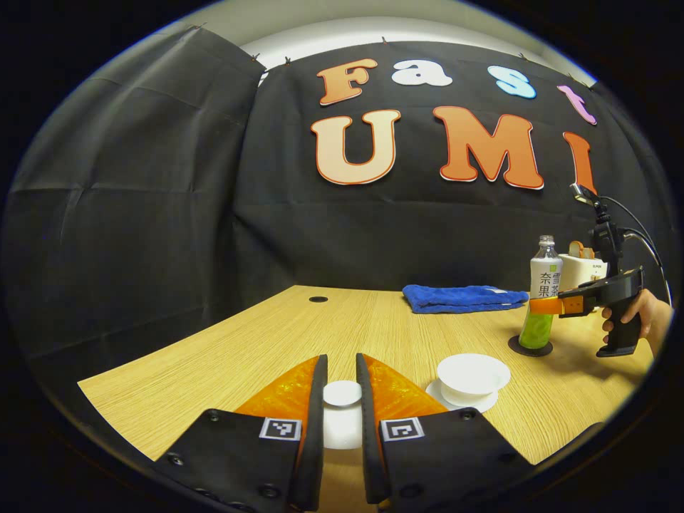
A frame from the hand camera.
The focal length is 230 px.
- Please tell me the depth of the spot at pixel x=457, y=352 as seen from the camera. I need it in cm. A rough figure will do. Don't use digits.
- thirty-five centimetres
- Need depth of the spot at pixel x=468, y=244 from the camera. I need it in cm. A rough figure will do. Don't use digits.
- sixty-six centimetres
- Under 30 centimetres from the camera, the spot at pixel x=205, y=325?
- no
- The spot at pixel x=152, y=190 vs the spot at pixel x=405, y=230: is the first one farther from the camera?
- no
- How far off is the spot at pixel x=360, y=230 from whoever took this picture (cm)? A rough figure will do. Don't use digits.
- seventy-seven centimetres
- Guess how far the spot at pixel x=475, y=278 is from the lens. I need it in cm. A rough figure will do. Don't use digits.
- sixty-seven centimetres
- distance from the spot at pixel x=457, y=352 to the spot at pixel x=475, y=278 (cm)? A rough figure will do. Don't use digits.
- forty-one centimetres
